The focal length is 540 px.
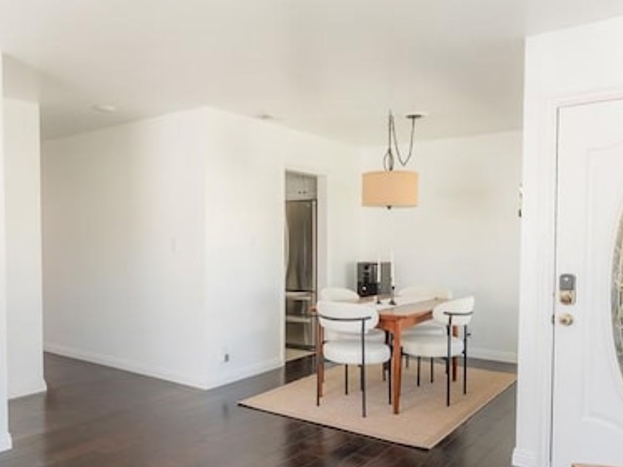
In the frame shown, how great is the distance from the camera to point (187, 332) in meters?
4.81

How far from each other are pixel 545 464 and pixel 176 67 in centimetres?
338

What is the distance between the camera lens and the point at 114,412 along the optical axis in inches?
154

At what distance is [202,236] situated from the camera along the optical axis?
471cm

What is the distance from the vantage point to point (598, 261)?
10.2ft

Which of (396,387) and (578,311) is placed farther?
(396,387)

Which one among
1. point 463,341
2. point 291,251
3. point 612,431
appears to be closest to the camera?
point 612,431

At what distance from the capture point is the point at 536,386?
10.6ft

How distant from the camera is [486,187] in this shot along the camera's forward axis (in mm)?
6229

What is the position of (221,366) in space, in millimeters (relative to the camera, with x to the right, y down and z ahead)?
(-843, 1233, 4865)

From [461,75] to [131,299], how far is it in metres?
3.57

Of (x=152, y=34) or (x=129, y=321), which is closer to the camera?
(x=152, y=34)

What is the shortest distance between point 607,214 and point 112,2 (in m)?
2.82

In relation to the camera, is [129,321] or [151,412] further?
[129,321]

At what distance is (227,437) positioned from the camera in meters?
3.51

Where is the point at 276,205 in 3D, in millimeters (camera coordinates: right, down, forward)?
(-378, -279, 5569)

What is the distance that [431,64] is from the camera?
12.2ft

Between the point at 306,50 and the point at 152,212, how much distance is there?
2.42m

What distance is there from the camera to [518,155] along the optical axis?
6053 mm

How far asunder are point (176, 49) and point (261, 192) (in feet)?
7.34

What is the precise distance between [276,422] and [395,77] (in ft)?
8.67

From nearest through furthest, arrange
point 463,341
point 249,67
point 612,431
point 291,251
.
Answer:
point 612,431, point 249,67, point 463,341, point 291,251

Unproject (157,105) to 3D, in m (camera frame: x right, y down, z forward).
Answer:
(-1.35, -1.11, 4.62)
